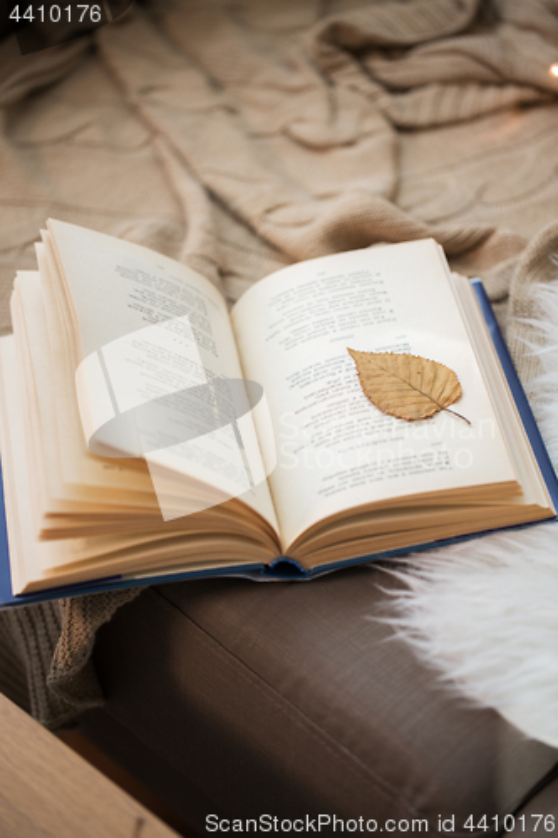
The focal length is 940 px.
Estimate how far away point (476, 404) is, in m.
0.553
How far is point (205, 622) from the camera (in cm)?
56.3
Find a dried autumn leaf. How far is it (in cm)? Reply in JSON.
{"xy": [406, 384], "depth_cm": 55.7}
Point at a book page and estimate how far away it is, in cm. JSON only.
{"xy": [334, 398], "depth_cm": 55.8}
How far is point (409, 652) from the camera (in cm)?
52.7
